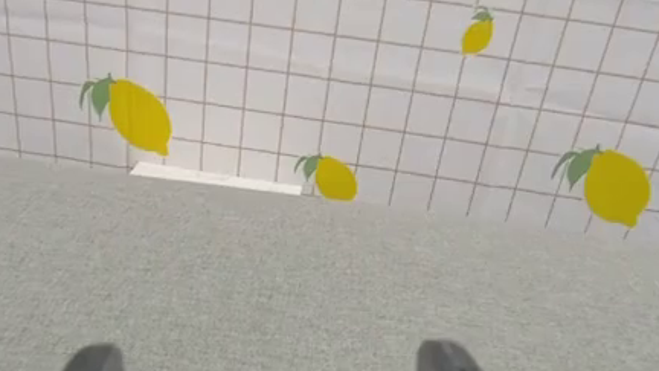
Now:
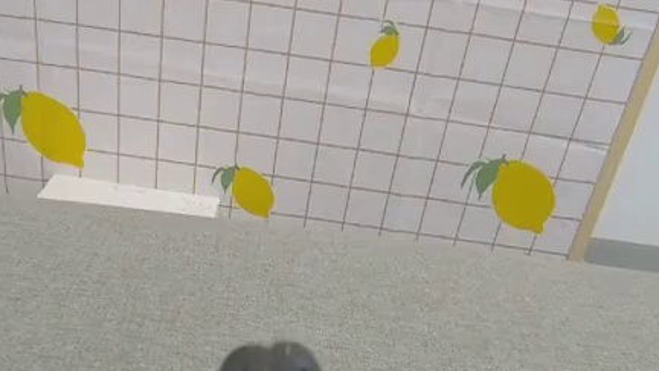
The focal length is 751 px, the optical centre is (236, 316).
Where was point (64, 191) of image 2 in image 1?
[160, 174]
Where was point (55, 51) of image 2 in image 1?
[145, 38]
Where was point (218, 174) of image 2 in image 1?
[301, 163]
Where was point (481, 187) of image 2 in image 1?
[572, 178]
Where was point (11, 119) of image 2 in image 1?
[99, 107]
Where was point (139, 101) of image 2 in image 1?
[225, 89]
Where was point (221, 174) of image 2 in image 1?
[304, 163]
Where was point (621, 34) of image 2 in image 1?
out of view
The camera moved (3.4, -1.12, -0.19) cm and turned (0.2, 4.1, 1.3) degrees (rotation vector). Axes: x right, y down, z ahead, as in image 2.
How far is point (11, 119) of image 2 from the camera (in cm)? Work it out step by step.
Match in image 1: (99, 107)
Lens distortion: small
Without the rotation = (99, 107) rotated by (-0.2, -4.1, -1.3) degrees = (38, 110)
Disparity in x = 38 − 11 = 27 px
Pixels from centre = 38 − 236 = -198 px
Depth = (focal length × move right − pixels from centre × move ahead) / disparity = (751 × 3.4 − (-198) × (-0.19)) / 27 = (2553.4 − 37.62) / 27 = 2515.78 / 27 = 93.2 cm
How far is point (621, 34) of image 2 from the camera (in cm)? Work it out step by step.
Match in image 1: out of view, so can't triangulate
Depth ≈ 82.0 cm
